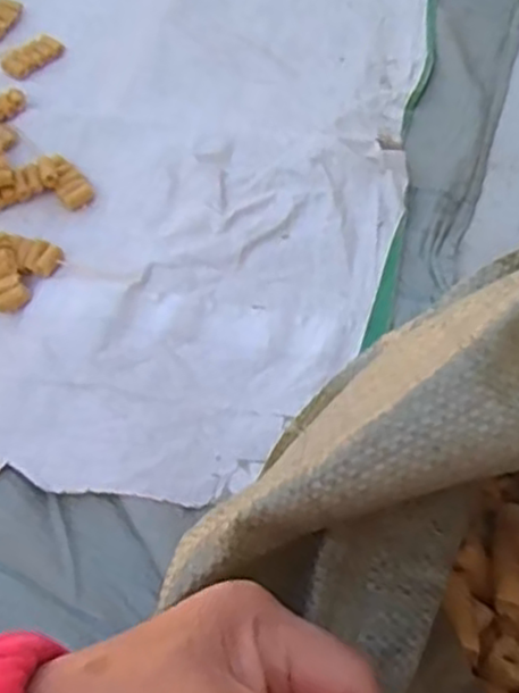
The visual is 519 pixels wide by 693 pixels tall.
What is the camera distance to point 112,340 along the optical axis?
3.062ft

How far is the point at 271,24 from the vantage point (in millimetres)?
1285

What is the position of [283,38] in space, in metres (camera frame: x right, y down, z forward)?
(0.038, -0.497, 1.264)

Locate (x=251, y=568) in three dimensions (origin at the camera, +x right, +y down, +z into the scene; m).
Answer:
(-0.003, 0.081, 0.300)

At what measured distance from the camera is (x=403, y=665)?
1.011ft

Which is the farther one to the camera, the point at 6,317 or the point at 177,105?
the point at 177,105

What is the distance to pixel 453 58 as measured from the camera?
121.0 centimetres

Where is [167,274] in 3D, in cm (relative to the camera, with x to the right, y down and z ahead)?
(-11.1, -8.8, 97.8)

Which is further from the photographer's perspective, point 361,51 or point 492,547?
point 361,51

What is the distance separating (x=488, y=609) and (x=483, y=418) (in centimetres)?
17.0

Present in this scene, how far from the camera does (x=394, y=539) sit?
341 millimetres

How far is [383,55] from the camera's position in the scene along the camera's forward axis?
4.018 feet

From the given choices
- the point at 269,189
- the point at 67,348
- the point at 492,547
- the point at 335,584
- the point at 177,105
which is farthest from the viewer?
the point at 177,105

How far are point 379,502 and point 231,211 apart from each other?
79.1cm

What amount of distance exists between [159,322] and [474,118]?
560 mm

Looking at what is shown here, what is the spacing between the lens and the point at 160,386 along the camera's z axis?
0.911 metres

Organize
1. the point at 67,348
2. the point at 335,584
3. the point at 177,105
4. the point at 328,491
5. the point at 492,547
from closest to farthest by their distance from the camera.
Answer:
the point at 328,491
the point at 335,584
the point at 492,547
the point at 67,348
the point at 177,105

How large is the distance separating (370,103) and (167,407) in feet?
1.875

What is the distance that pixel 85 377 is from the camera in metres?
0.908

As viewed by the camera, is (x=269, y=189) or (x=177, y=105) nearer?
(x=269, y=189)

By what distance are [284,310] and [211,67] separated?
1.552 feet

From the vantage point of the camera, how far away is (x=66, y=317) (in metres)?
0.951

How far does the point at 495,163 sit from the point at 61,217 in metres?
0.597
